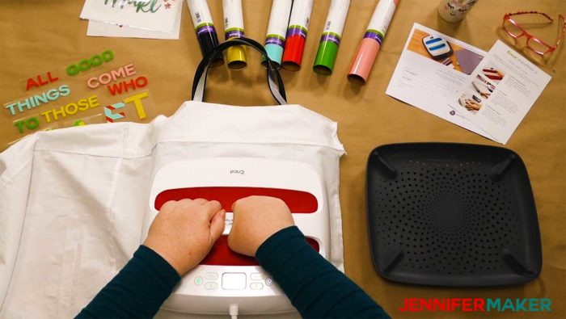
* **3D distance between the white heat press near <224, 262> and the red eyeglasses near <530, 38>:** 79.5 cm.
* **the white heat press depth from viewpoint:** 81.2 cm.
* **distance the spot at pixel <76, 136> to the black perforated mat near <452, 216>:** 66.6 cm.
* **Distance (the spot at pixel <327, 81>, the spot at pixel <395, 46>):** 16.1 cm.
* **measured depth of the red eyeglasses:** 115.3 cm.
* **depth of the black perforated mat:** 95.4 cm.
* **the spot at pixel <76, 136> distance from lens:** 97.9 cm.
